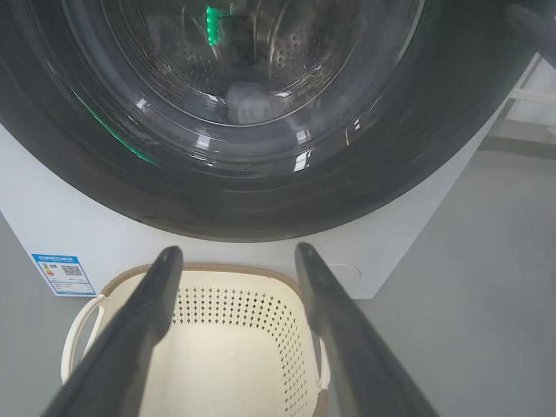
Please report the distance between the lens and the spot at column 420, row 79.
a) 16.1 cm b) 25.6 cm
b

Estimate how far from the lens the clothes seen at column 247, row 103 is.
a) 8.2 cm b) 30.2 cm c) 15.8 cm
b

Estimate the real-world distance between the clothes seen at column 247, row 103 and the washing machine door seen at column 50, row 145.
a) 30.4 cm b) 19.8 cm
b

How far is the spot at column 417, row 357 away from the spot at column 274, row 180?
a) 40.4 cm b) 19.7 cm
a

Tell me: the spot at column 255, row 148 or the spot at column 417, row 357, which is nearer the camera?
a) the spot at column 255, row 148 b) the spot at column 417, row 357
a

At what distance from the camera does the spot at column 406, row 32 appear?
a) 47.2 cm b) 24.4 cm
b

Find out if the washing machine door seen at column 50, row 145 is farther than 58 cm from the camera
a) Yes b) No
b

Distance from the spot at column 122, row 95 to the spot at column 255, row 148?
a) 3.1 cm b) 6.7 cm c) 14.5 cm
c

